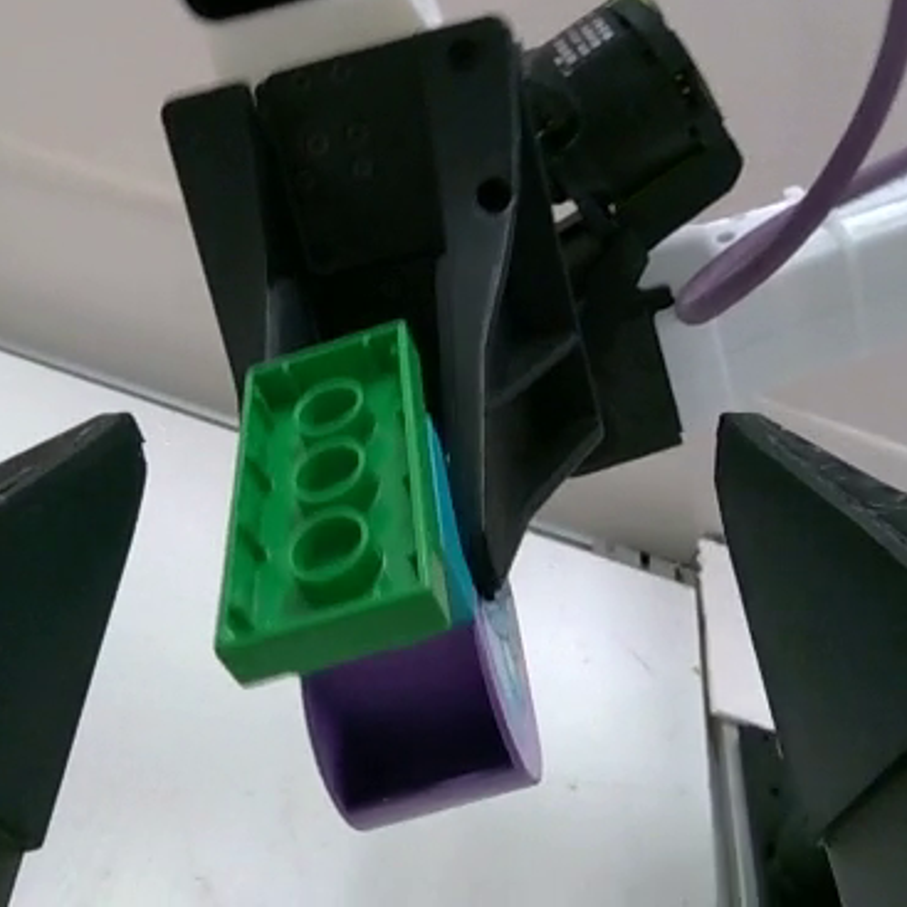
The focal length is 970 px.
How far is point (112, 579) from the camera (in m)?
0.140
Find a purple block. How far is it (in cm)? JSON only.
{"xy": [421, 727], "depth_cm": 16.1}
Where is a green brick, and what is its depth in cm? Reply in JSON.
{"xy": [334, 574], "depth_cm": 13.6}
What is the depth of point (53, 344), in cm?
85.3
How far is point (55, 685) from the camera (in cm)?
12.0
